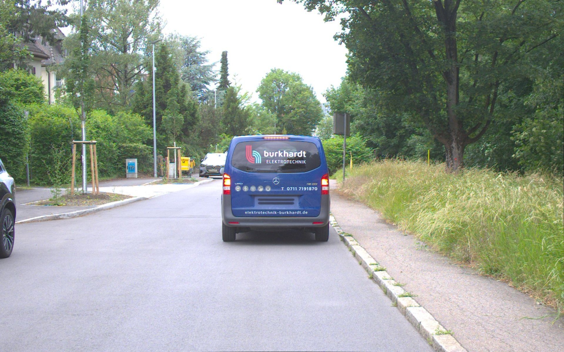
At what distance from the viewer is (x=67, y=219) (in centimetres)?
2373

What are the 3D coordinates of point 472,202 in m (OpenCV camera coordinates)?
(2.61, 0.41, 13.64)

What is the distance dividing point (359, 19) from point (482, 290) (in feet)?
93.6

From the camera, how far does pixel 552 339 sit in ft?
26.0

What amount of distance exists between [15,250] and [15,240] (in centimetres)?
24

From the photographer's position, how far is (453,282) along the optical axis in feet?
37.3

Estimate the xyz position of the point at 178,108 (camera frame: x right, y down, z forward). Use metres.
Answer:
(-5.44, -3.39, 53.90)

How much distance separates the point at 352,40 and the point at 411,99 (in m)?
5.74

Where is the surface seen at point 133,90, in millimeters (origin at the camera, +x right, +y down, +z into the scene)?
(-9866, -5493, 67772)

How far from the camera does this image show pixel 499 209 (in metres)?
12.6

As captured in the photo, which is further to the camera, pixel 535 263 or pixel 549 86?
pixel 549 86

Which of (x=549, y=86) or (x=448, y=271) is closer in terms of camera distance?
(x=448, y=271)

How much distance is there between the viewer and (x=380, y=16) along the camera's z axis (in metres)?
38.9

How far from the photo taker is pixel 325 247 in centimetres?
1668

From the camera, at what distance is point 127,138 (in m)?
57.3

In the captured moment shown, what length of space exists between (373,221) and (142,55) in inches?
1838

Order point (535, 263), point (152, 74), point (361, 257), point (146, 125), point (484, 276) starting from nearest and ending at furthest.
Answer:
1. point (535, 263)
2. point (484, 276)
3. point (361, 257)
4. point (146, 125)
5. point (152, 74)

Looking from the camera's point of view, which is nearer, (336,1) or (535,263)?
(535,263)

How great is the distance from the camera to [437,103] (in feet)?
123

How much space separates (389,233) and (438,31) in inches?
743

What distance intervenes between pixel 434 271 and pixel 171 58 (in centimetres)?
5314

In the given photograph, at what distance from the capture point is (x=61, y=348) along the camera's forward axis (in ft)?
26.1

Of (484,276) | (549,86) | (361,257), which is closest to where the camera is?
(484,276)
